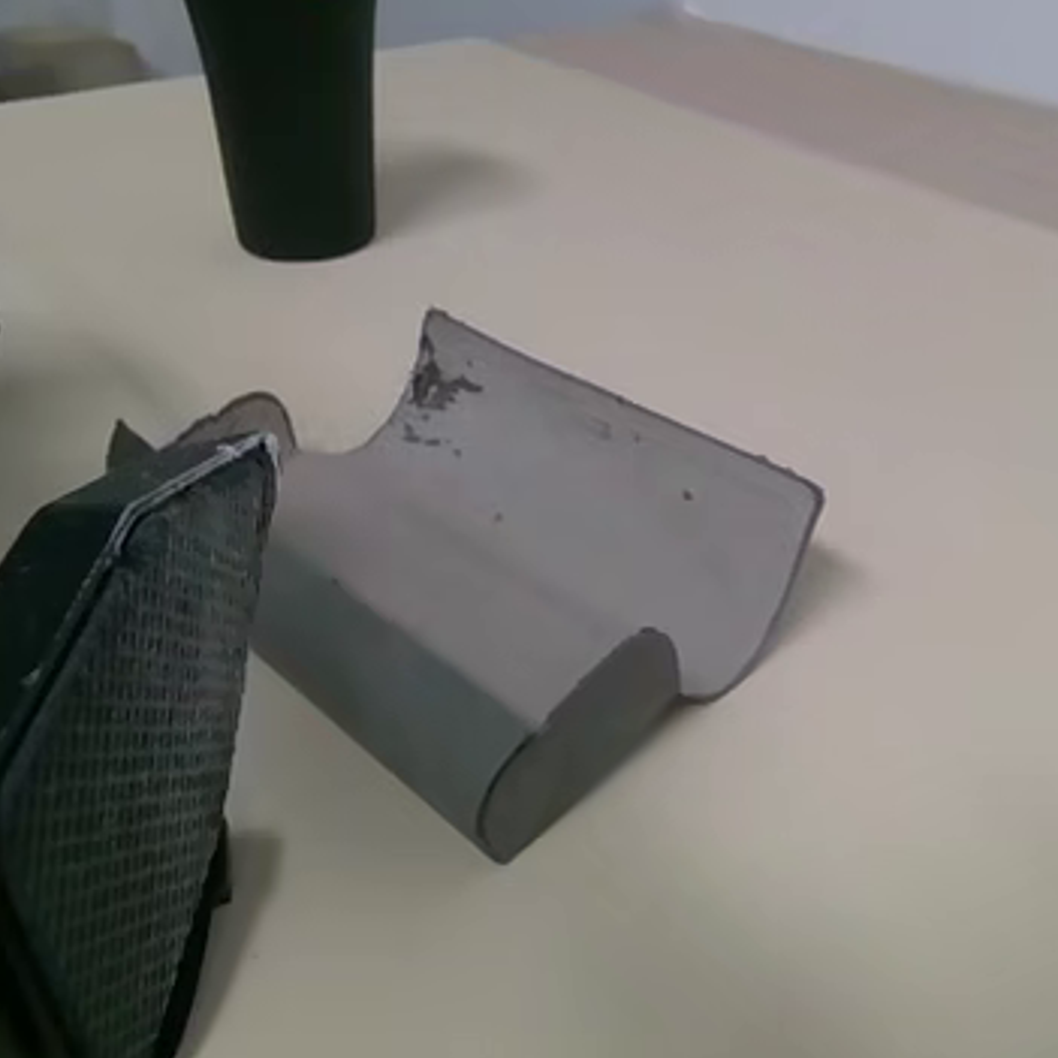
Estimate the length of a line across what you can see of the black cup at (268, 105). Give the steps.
Real size ≈ 6.7 cm
Endpoints: (212, 105), (372, 105)
Size in pixels = 372 − 212 = 160 px
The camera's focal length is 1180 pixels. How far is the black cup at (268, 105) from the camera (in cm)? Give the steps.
Depth = focal length × real size / size in pixels = 1180 × 6.7 / 160 = 49.4 cm
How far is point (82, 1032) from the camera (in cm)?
6.3
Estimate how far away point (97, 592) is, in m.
0.07
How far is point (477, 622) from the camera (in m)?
0.29
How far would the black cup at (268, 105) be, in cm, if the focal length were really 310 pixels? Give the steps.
Depth = focal length × real size / size in pixels = 310 × 6.7 / 160 = 13.0 cm
